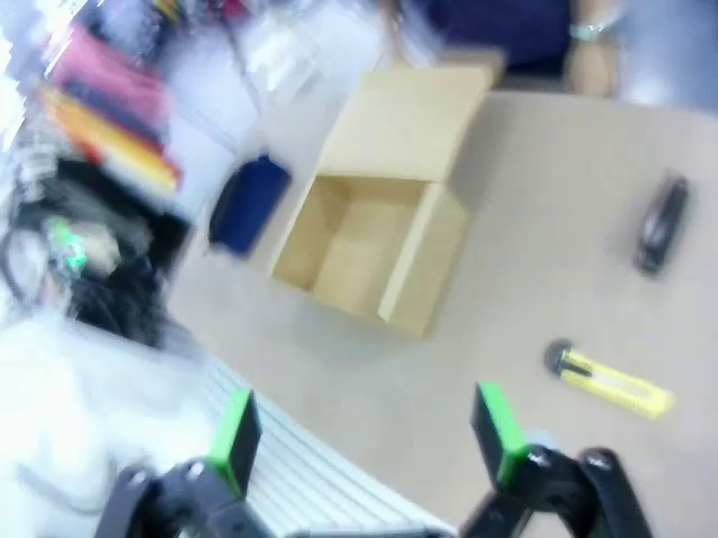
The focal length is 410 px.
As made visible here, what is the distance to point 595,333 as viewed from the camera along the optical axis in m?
0.38

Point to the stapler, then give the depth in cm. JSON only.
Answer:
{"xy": [661, 224], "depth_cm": 32.7}

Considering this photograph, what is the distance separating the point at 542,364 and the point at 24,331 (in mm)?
1817

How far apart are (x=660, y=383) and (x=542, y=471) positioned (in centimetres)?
35.4

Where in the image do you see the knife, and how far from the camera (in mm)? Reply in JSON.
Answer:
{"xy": [613, 381], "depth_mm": 351}

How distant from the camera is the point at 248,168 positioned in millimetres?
772

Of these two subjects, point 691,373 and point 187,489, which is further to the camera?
point 691,373

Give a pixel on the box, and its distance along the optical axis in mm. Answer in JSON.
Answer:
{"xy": [377, 241], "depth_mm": 611}

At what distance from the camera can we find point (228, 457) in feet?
0.34

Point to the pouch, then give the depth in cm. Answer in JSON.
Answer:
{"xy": [248, 202], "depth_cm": 77.9}

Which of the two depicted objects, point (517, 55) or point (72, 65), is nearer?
point (517, 55)

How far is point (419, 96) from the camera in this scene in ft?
1.79

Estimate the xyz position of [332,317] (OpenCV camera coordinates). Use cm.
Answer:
(-4.1, 6.2, 61.5)

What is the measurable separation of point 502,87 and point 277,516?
3.037ft

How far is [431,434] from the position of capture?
457 mm

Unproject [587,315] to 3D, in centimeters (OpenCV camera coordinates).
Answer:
(24.9, 4.2, 39.5)

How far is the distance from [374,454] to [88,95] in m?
1.96

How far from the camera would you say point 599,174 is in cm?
43.3

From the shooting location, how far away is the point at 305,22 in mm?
3232

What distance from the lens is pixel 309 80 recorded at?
8.838 ft

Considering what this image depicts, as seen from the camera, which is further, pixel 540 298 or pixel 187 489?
pixel 540 298
